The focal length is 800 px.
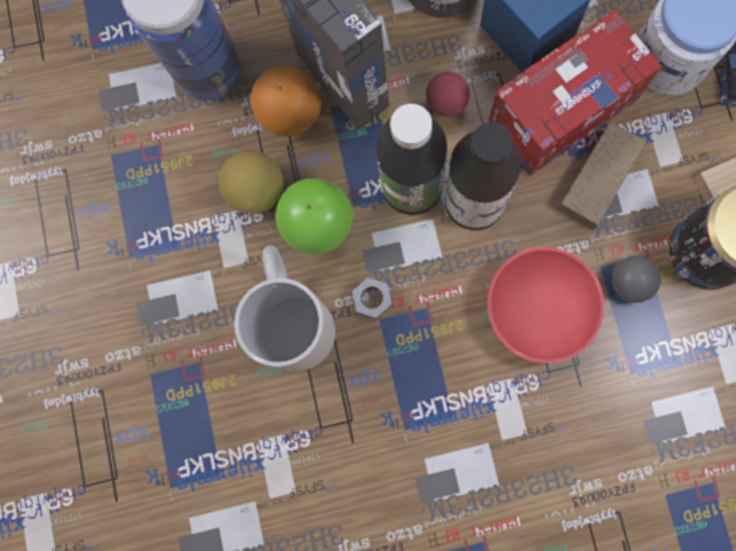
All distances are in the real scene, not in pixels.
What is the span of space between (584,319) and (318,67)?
0.330 m

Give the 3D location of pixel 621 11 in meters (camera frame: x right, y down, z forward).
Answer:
(0.250, -0.261, 0.765)

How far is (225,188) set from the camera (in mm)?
711

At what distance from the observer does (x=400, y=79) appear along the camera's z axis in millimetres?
767

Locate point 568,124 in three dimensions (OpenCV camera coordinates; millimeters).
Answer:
(171, -129, 668)

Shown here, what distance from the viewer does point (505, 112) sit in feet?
2.265

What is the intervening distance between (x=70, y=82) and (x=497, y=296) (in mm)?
455

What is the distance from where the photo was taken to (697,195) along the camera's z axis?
73.1 centimetres

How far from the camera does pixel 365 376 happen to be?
72.4 centimetres

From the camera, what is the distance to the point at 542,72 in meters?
0.677

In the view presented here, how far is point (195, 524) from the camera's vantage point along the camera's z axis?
713 mm

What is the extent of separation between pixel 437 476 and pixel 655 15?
1.469ft

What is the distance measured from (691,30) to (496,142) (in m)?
0.225

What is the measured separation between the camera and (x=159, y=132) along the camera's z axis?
0.772 metres

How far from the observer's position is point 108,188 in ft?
2.513

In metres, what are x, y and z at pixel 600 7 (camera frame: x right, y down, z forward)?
(0.229, -0.265, 0.767)
